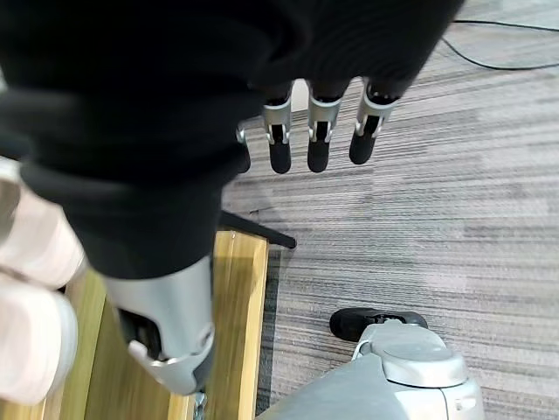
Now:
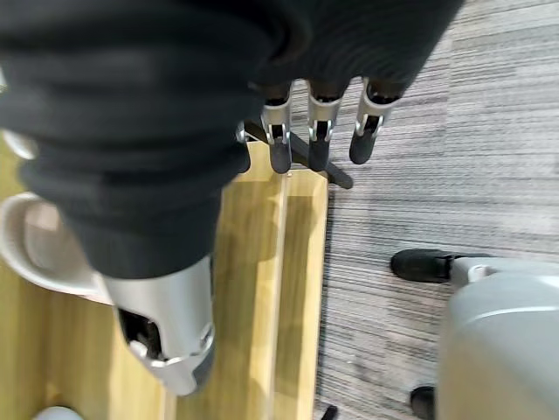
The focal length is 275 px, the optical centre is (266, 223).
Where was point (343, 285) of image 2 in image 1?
[287, 348]
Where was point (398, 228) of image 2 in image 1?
[337, 287]
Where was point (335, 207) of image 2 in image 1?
[281, 266]
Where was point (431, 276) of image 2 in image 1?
hidden
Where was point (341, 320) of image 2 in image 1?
[285, 387]
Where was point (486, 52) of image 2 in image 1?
[403, 134]
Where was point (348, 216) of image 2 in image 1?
[292, 275]
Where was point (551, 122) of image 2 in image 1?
[459, 192]
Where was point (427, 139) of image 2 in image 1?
[358, 205]
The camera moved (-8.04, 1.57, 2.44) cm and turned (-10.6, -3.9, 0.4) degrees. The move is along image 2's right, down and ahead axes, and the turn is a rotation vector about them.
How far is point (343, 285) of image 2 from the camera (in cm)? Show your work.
Match in image 1: (287, 348)
Lens distortion: small
Corrected for the turn = (287, 348) rotated by (10.6, 3.9, -0.4) degrees = (305, 291)
Shift in x = 305 - 343 = -38 px
Pixels from centre = 305 - 266 = 39 px
Depth = (focal length * move right - pixels from centre * move ahead) / shift = (275 * (-8.04) - 39 * 2.44) / (-38) = (-2211 - 95.16) / (-38) = -2306.16 / (-38) = 60.7 cm
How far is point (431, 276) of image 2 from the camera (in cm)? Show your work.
Match in image 1: hidden, so can't triangulate
Depth by eye: about 50.8 cm
